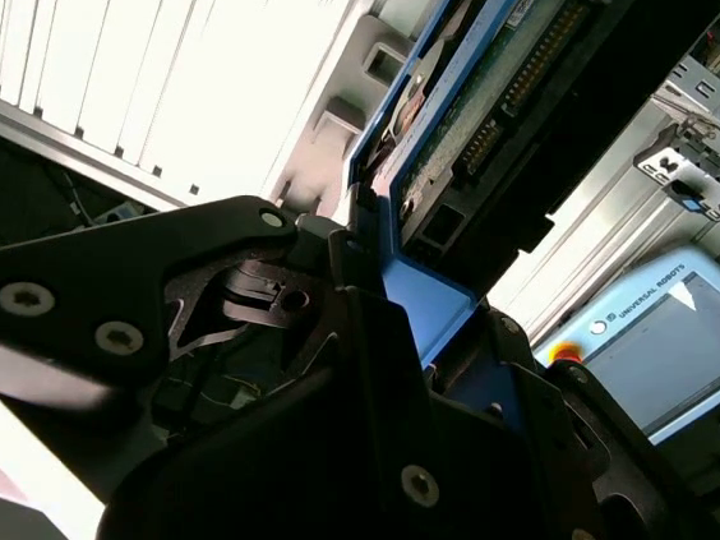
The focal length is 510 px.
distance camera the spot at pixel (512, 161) Somewhere near 11.2 cm.
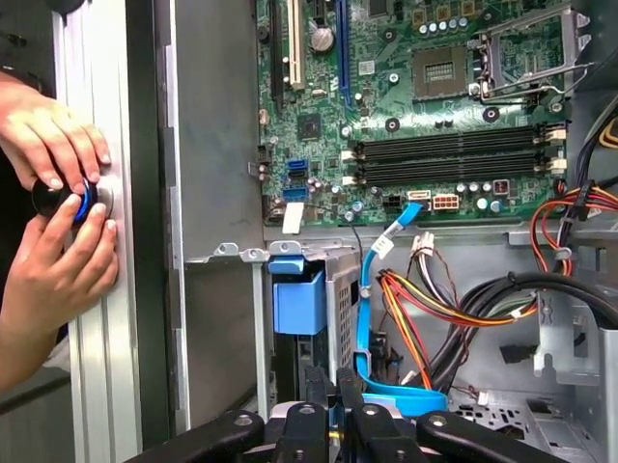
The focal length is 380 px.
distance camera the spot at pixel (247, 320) Somewhere near 33.1 cm.
